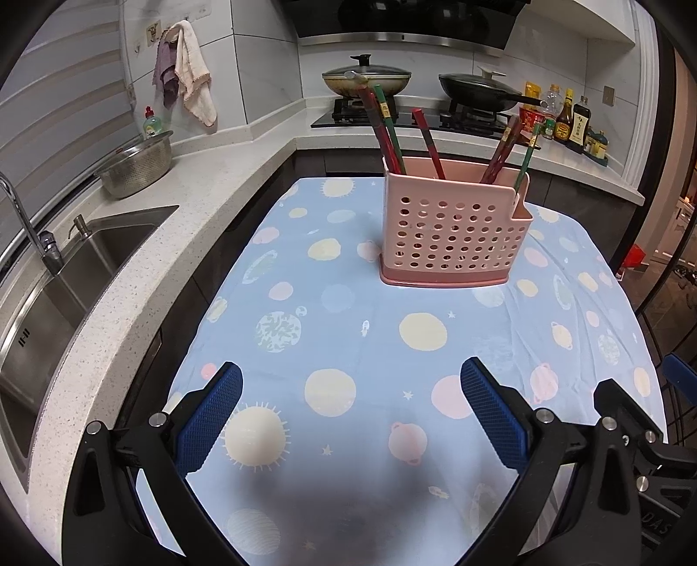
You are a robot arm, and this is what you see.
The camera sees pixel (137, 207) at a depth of 46.0 cm.
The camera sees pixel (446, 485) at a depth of 17.0 cm.
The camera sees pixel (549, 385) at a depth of 21.9 cm.
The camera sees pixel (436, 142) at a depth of 62.4 cm.
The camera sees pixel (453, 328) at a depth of 28.5 cm.
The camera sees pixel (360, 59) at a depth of 67.4 cm.
